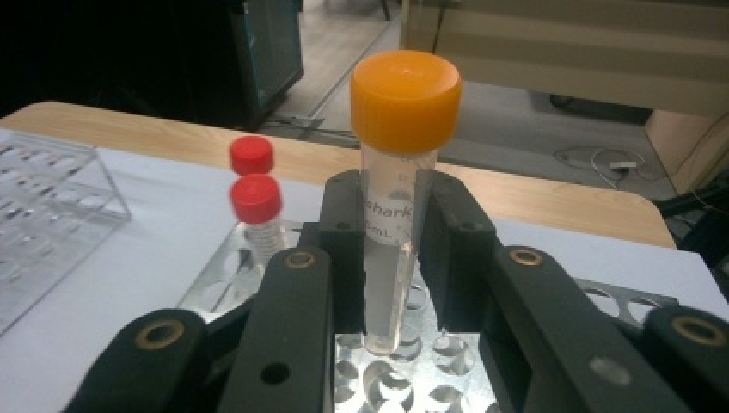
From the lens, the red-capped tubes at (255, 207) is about 0.151 meters away.
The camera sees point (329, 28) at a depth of 2.916 meters.
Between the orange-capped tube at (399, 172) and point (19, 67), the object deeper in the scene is point (19, 67).
